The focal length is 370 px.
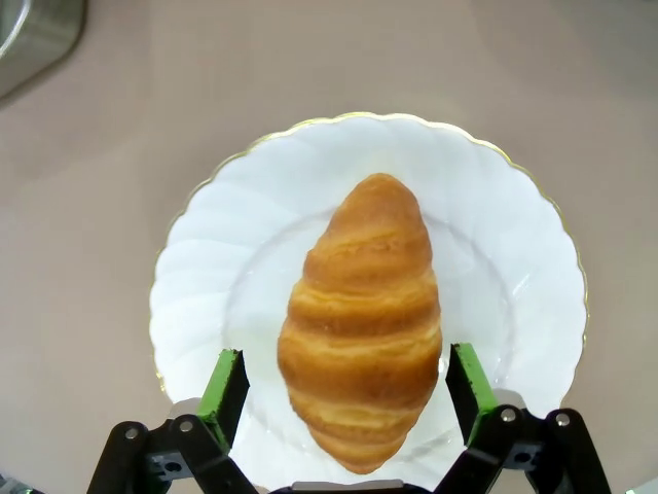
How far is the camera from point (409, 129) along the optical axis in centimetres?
14.0

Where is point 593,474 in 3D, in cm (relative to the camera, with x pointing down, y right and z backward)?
(5.4, 6.4, -6.2)

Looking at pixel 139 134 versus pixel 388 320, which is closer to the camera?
pixel 388 320

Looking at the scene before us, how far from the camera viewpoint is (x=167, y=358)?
0.597ft

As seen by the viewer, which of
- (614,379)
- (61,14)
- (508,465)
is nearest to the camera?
(508,465)

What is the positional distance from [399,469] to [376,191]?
15.8 centimetres

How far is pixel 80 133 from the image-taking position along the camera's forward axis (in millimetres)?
169

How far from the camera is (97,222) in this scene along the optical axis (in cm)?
18.1

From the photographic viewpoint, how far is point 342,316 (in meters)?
0.135

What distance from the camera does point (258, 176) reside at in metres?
0.153

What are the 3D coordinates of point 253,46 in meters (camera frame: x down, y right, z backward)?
(-0.097, -0.036, -0.152)

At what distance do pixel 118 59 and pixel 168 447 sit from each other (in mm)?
187

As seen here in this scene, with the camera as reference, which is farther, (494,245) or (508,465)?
(494,245)

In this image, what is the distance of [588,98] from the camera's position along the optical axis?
139 mm

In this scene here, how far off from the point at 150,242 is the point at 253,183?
0.071 m

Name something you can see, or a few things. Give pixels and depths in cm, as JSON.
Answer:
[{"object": "brown counter", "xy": [94, 154], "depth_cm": 17.2}, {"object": "white plate", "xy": [207, 258], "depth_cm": 16.6}, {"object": "bread", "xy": [360, 310], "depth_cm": 13.3}]

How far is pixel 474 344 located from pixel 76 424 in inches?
11.67

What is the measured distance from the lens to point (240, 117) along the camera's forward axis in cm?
16.1
